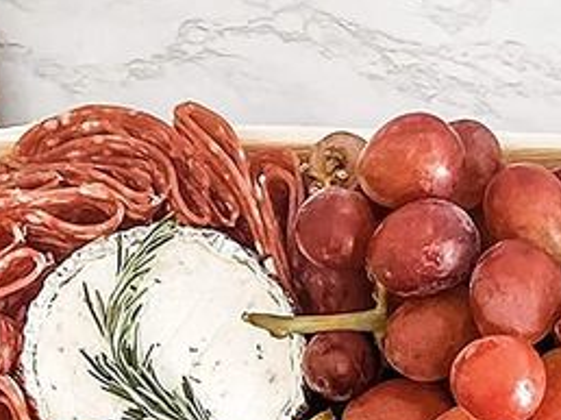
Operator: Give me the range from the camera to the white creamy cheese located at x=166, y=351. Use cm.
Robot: 74.6
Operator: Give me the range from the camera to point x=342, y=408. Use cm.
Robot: 76.1
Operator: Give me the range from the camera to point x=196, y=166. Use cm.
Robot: 76.0
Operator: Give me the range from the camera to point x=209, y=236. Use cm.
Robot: 75.4
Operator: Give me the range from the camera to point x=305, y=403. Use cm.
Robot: 75.7
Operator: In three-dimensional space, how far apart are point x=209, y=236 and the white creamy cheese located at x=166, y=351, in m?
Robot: 0.034
